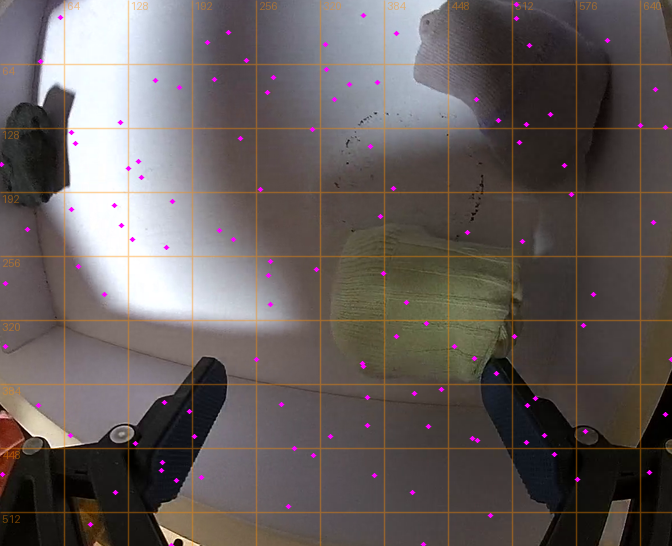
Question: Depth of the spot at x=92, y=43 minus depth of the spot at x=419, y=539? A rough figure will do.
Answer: The gap is 7 centimeters.

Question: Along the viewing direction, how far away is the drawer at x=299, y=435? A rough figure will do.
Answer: 20 centimeters from the camera.

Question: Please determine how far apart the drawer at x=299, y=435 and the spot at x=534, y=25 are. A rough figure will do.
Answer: My estimate is 25 centimeters.

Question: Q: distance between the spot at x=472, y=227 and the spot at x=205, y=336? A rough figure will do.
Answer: About 20 centimeters apart.

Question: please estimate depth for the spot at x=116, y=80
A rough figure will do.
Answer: 20 centimeters, roughly.

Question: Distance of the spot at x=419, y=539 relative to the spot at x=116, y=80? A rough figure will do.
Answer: Around 34 centimeters, point to point.

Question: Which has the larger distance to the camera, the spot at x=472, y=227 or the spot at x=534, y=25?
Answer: the spot at x=472, y=227

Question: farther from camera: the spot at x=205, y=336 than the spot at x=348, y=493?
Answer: Yes.

